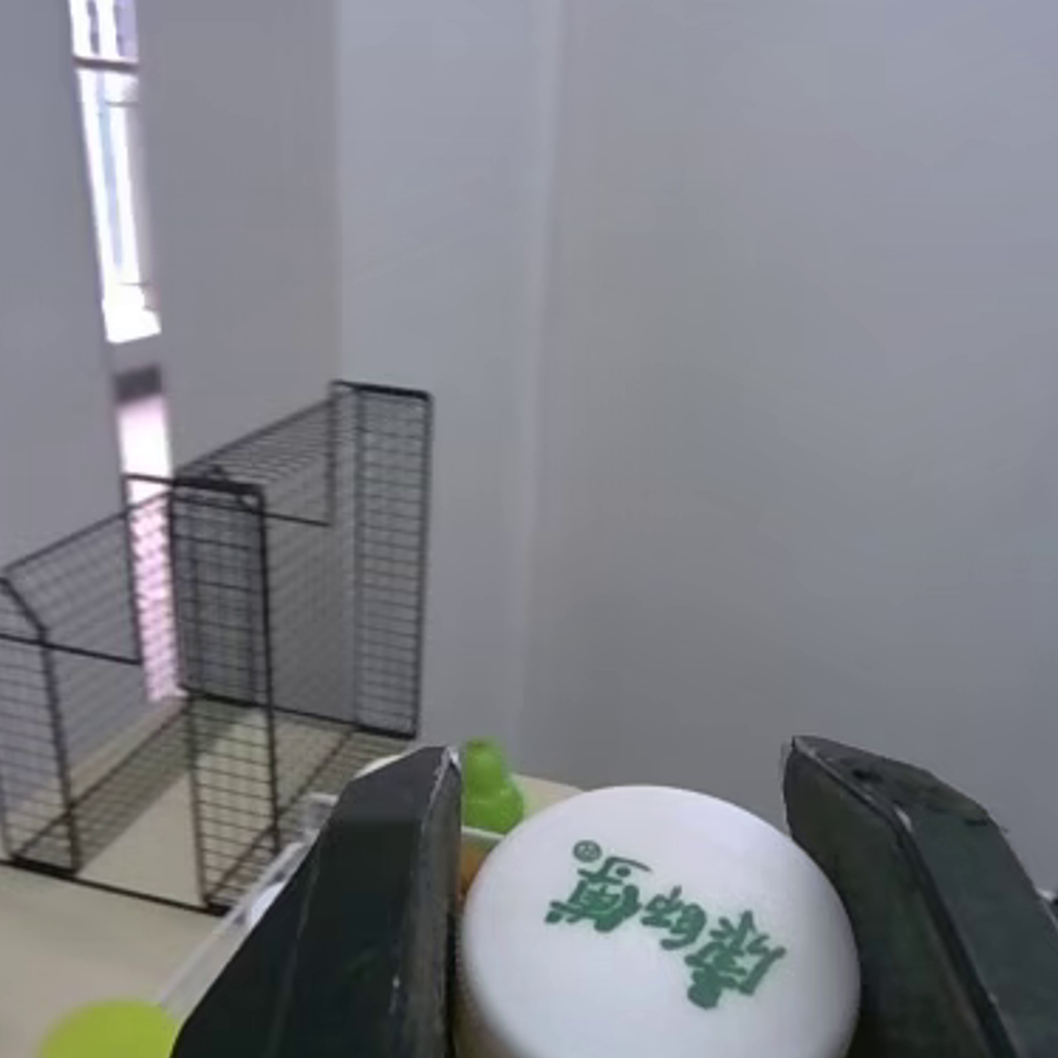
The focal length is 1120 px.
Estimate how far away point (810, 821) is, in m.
0.092
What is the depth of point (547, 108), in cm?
107.9
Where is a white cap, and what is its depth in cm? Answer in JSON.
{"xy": [657, 951], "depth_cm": 8.0}
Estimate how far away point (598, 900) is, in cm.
8.2
